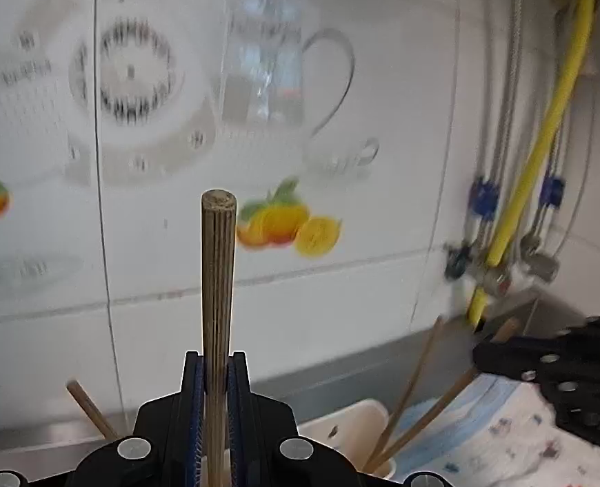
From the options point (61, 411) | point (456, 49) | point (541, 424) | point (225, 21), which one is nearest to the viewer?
point (225, 21)

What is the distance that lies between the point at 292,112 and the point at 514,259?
395 millimetres

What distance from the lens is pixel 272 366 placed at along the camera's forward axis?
15.57 inches

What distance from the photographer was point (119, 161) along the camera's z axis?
254mm

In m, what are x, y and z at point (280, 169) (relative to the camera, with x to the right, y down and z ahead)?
(-0.014, -0.057, 0.320)

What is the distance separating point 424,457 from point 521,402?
19.8 centimetres

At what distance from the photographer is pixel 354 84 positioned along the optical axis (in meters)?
0.328

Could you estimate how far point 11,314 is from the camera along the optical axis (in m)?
0.245

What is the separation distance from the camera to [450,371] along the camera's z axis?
0.549m

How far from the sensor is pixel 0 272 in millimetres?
232

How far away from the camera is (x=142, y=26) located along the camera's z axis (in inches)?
9.00

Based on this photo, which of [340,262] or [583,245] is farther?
[583,245]

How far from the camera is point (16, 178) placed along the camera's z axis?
0.719ft

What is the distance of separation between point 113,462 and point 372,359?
411 millimetres

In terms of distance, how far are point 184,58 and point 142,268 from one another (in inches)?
5.95

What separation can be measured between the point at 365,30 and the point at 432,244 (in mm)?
238

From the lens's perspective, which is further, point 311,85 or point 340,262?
point 340,262

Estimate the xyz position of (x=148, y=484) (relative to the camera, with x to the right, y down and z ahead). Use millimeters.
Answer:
(-26, 45, 66)

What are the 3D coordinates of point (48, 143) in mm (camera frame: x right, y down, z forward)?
(-152, -64, 223)

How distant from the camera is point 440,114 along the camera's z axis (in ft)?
1.287

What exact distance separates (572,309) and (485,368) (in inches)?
20.33

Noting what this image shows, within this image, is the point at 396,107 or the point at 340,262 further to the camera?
the point at 340,262

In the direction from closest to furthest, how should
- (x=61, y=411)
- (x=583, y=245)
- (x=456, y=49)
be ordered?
1. (x=61, y=411)
2. (x=456, y=49)
3. (x=583, y=245)
